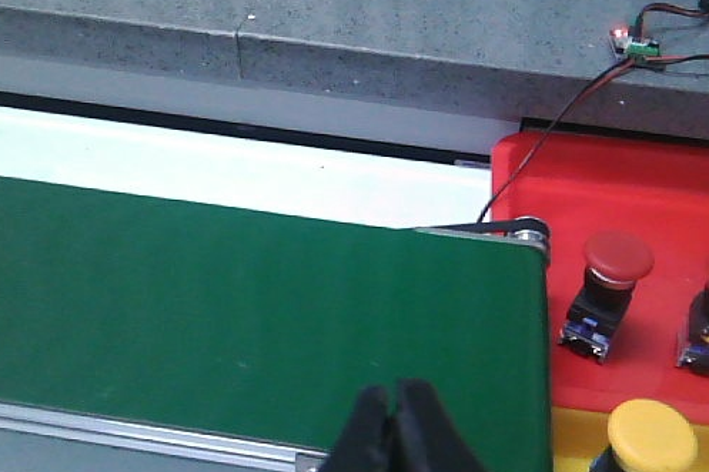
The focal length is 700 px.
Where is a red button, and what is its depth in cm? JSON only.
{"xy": [618, 255], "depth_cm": 38.7}
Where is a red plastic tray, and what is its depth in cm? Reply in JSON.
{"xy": [695, 200], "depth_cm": 54.4}
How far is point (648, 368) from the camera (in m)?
0.43
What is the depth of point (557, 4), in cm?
58.3
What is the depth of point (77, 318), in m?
0.35
